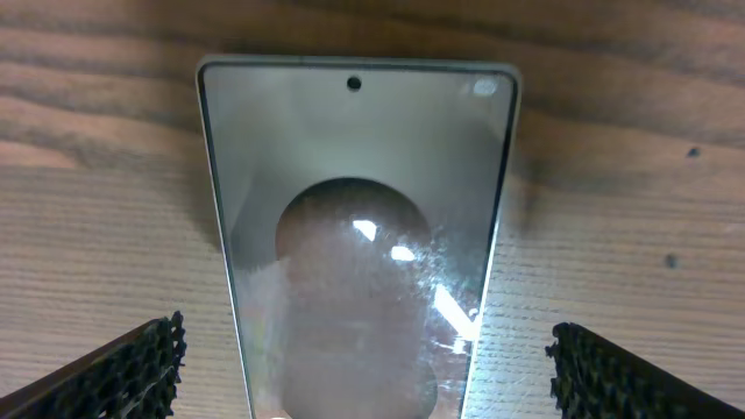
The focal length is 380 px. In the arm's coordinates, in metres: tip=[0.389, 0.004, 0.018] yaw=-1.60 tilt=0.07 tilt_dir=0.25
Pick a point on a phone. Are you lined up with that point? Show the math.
Phone: pixel (361, 143)
Going straight down, the gripper lands at: (373, 293)
Gap right in the picture ≈ -0.003 m
Gap up in the picture ≈ 0.046 m
Picture right, in the arm's axes = (cos(yaw), sin(yaw)) = (cos(-1.60), sin(-1.60)) = (-0.029, -1.000)
Picture up, in the arm's axes = (-sin(yaw), cos(yaw)) = (1.000, -0.029)
Move = gap right * picture right + gap up * picture up = -0.003 * (-0.029, -1.000) + 0.046 * (1.000, -0.029) = (0.046, 0.002) m
Target = tip + move = (0.389, 0.004) + (0.046, 0.002) = (0.435, 0.006) m
Length of the move = sqrt(0.046^2 + 0.002^2) = 0.046 m
Lined up (within 0.02 m)? 0.046 >= 0.02, so no
